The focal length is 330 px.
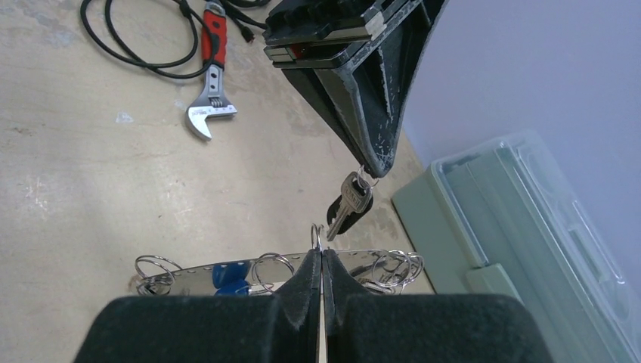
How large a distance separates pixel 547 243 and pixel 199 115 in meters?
0.480

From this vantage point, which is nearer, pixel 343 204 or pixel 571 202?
pixel 343 204

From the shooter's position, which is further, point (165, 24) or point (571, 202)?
point (571, 202)

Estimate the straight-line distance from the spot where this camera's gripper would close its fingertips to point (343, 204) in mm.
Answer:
65

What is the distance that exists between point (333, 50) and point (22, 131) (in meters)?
0.333

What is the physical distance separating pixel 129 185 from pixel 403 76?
30.2cm

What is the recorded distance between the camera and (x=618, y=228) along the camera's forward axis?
20.41 inches

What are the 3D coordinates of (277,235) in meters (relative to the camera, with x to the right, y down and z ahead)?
(-0.063, 0.064, 0.421)

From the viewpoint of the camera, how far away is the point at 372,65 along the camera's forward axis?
15.7 cm

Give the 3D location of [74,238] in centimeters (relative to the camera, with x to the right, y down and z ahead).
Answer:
(-22.9, 4.8, 29.4)

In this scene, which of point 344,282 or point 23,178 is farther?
point 23,178

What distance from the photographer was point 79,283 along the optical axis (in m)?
0.283

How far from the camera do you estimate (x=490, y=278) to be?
458mm

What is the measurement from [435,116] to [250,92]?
1.302ft

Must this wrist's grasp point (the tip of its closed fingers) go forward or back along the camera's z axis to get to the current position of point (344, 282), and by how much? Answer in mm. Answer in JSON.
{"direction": "back", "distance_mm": 52}

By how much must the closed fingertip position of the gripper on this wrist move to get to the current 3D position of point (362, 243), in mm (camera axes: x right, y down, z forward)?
(57, 62, 357)

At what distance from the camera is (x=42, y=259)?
0.904 ft

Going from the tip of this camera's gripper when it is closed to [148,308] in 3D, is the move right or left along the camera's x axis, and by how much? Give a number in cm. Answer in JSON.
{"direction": "left", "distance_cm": 1.6}

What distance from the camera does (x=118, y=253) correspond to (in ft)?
1.016

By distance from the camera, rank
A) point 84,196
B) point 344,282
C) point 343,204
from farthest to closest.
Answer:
1. point 84,196
2. point 343,204
3. point 344,282

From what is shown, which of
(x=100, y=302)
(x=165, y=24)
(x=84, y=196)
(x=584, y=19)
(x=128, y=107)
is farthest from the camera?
(x=584, y=19)

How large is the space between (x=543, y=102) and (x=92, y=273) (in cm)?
67.5

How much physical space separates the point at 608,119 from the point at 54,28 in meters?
0.755

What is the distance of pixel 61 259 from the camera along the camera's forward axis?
283 mm

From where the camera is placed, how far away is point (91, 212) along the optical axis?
31.0cm

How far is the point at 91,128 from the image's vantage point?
34.1 cm

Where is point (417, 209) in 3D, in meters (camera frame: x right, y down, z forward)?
(0.150, 0.040, 0.542)
